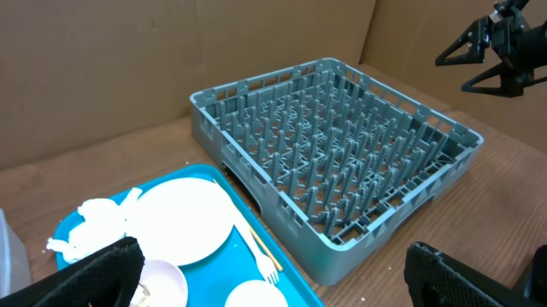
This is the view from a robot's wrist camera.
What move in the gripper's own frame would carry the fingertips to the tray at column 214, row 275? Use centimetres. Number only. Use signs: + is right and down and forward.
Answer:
-9.6, 29.5, 23.9
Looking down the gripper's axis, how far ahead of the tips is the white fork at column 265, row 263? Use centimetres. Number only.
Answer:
25.7
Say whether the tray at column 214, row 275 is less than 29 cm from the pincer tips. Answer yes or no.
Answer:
no
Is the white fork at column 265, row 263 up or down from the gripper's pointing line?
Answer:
down
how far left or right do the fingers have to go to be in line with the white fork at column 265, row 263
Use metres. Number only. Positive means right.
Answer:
-0.015
